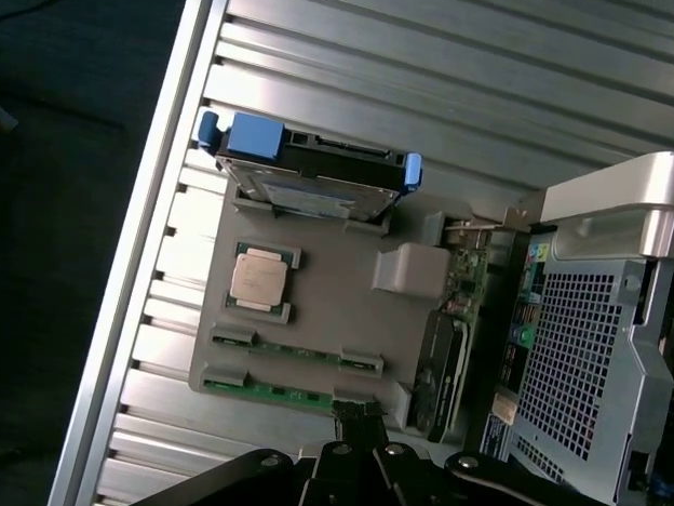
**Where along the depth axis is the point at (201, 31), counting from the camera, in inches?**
I'd say 15.2in.

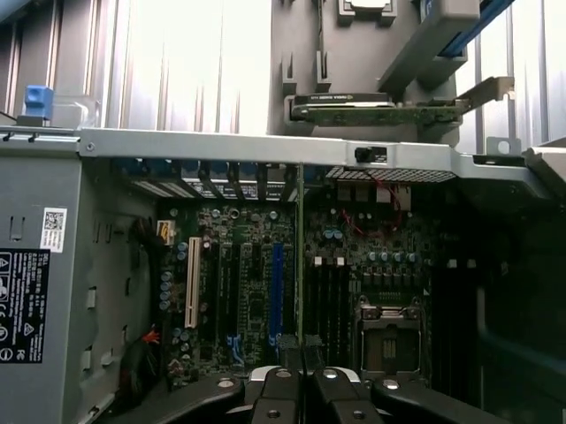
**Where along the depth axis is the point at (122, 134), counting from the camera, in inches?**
I'd say 8.0in.

